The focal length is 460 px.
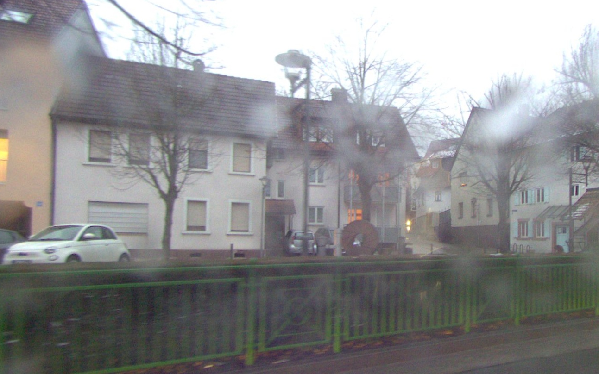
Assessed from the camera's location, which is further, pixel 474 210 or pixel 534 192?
pixel 474 210

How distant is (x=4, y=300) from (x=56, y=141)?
19.9 m

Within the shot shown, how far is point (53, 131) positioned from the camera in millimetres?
21647

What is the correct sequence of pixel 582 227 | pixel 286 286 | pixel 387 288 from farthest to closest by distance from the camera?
pixel 582 227
pixel 387 288
pixel 286 286

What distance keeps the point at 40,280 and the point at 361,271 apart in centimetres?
308

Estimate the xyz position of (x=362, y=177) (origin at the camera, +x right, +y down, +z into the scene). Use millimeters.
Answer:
(2467, -351, 17415)

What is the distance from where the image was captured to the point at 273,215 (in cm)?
3176

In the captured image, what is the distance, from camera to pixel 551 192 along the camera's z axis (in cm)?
2845

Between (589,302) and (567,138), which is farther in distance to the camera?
(567,138)

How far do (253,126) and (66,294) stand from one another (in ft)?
66.9

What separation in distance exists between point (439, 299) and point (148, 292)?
3.53 metres

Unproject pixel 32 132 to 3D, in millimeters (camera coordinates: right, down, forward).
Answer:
(-11289, -2184, 21248)

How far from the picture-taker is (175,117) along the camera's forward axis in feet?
50.7

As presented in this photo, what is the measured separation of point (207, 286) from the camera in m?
4.50

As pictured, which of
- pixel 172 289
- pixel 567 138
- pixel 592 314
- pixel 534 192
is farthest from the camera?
pixel 534 192

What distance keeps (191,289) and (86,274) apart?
34.9 inches

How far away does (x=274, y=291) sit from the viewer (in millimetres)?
4744

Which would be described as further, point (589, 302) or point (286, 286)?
point (589, 302)

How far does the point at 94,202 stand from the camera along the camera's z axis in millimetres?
21942

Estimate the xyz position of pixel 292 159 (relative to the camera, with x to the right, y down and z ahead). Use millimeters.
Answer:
(-415, -1763, 32071)

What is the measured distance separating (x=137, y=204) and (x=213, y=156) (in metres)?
4.15

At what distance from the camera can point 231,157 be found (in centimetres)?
2393

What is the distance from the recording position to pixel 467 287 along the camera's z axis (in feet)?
19.5
